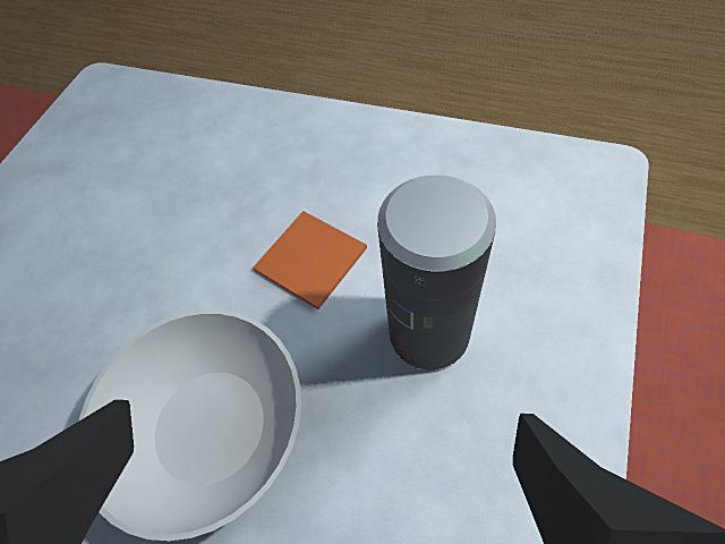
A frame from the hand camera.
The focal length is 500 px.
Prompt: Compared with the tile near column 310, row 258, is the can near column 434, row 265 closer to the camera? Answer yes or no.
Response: Yes.

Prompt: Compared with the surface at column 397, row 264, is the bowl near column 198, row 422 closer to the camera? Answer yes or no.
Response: No.

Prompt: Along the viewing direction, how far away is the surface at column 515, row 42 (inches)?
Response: It's roughly 74 in from the lens.

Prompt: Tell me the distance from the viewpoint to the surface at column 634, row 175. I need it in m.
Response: Around 0.39 m.

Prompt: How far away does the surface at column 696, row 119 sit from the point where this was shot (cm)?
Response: 161 cm or so.

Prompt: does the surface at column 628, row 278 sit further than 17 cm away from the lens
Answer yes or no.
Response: Yes.

